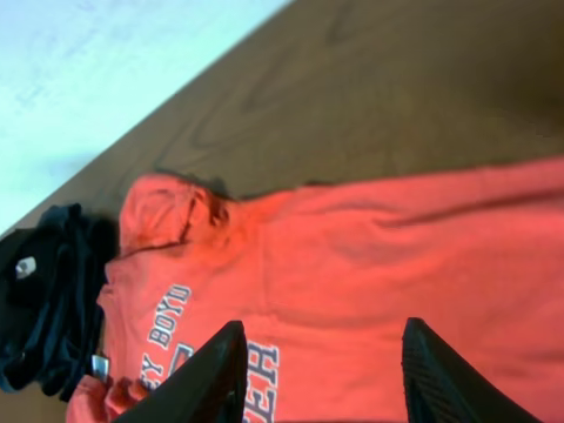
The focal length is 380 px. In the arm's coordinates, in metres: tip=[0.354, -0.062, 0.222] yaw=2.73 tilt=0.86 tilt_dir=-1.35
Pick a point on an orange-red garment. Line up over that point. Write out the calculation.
Orange-red garment: pixel (538, 254)
Going straight down, the gripper lands at: (498, 317)
Offset right in the picture ≈ 0.031 m
Offset up in the picture ≈ 0.045 m
Picture right, in the arm's axes = (cos(yaw), sin(yaw)) = (cos(2.73), sin(2.73)) = (-0.916, 0.400)
Picture up, in the arm's axes = (-sin(yaw), cos(yaw)) = (-0.400, -0.916)
Move = offset right × picture right + offset up × picture up = 0.031 × (-0.916, 0.400) + 0.045 × (-0.400, -0.916) = (-0.046, -0.029) m
New position = tip + move = (0.354, -0.062) + (-0.046, -0.029) = (0.308, -0.091) m
Distance to move = √((-0.046)² + (-0.029)²) = 0.054 m
Lined up before moving (within 0.02 m)? 0.054 ≥ 0.02, so no
